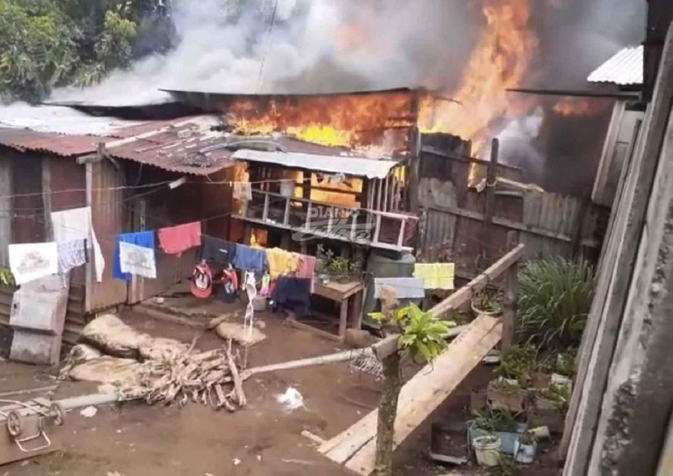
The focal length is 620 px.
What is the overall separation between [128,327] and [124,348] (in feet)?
3.62

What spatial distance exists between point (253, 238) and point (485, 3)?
11.9 m

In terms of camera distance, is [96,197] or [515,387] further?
[96,197]

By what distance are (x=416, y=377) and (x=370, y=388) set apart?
3325 mm

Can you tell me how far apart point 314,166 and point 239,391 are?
5630mm

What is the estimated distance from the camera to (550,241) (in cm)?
1388

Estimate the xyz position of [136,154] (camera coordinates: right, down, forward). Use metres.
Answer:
(-4.71, -1.96, 14.65)

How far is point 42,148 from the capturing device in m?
13.9

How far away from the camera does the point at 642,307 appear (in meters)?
1.23

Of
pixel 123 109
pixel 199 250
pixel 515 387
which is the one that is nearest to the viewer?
pixel 515 387

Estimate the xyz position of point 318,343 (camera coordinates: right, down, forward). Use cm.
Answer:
(-41, 243, 1439)

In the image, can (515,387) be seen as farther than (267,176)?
No

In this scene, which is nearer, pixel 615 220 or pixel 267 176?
pixel 615 220

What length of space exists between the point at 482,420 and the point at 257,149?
32.6ft

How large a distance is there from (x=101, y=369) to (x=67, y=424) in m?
2.05

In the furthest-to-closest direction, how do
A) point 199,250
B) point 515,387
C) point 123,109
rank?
point 123,109
point 199,250
point 515,387

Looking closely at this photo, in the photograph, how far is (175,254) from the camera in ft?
55.0

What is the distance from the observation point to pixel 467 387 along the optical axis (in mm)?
10602

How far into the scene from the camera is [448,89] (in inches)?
803

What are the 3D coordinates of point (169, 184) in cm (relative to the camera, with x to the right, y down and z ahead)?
(-405, -129, 1509)

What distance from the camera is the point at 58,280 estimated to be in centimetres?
1464

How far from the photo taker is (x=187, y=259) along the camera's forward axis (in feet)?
57.5

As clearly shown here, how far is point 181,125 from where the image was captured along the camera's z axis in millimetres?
17859
